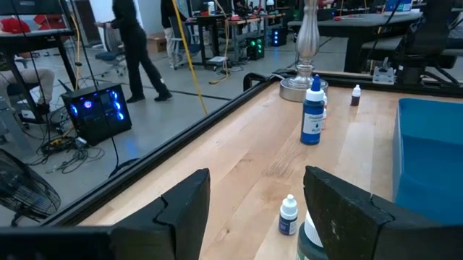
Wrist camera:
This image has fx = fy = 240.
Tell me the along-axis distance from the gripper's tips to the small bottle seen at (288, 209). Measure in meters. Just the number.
0.098
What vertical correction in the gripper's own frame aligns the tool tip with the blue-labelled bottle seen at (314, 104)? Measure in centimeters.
3.1 down
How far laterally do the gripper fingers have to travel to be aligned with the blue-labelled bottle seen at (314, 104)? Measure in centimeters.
12.0 right
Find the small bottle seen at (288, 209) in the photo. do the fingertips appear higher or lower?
higher
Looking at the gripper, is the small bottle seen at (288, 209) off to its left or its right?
right
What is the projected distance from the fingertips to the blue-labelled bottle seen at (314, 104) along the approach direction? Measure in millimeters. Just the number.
276
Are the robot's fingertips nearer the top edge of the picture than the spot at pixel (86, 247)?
yes
